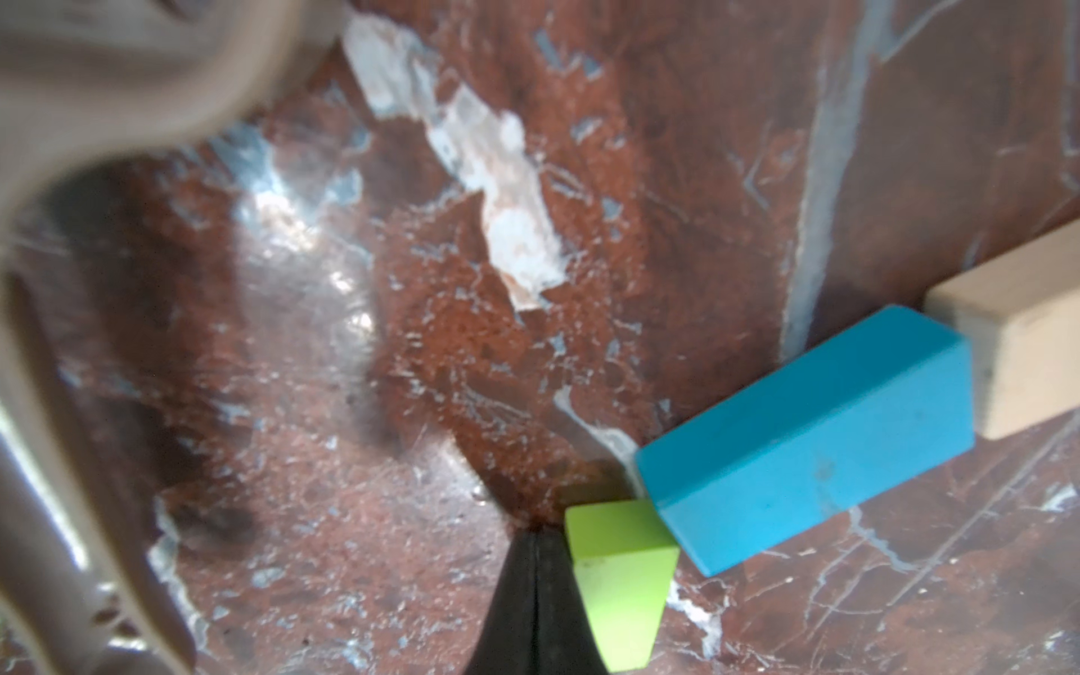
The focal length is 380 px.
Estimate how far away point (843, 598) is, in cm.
12.7
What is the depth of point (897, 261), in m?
0.07
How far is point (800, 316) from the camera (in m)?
0.07
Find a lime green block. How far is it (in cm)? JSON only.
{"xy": [624, 549], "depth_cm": 8.3}
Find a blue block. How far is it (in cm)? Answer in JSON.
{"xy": [860, 415], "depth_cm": 6.8}
